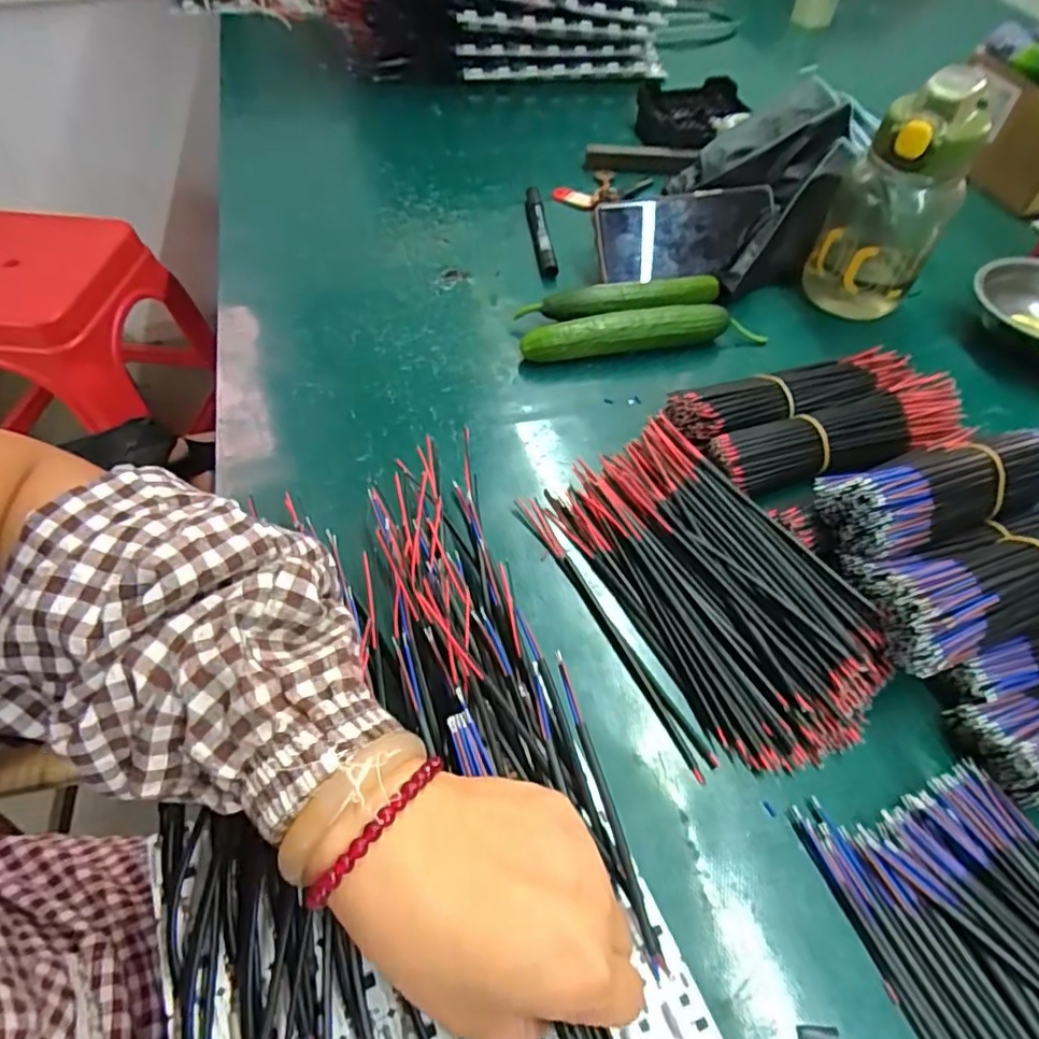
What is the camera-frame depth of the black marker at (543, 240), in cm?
59.4
